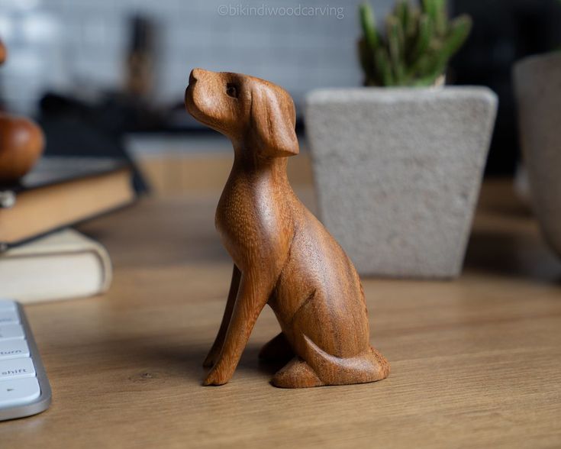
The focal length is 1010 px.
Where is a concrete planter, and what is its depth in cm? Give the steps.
Location: (400, 172)
Opposite edges: (394, 88), (409, 276)
Size in pixels = √((409 − 394)² + (276 − 88)²) = 189 px
Actual size ≈ 8.6 cm
Distance from the camera = focal length × actual size ÷ size in pixels = 1010 × 8.6 ÷ 189 = 46.0 cm
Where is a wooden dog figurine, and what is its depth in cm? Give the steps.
Location: (279, 247)
Opposite edges: (224, 73), (320, 385)
Size in pixels = √((320 − 224)² + (385 − 73)²) = 326 px
Actual size ≈ 10.2 cm
Distance from the camera = focal length × actual size ÷ size in pixels = 1010 × 10.2 ÷ 326 = 31.6 cm
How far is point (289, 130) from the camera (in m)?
0.311
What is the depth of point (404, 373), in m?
0.330
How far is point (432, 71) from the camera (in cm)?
47.7
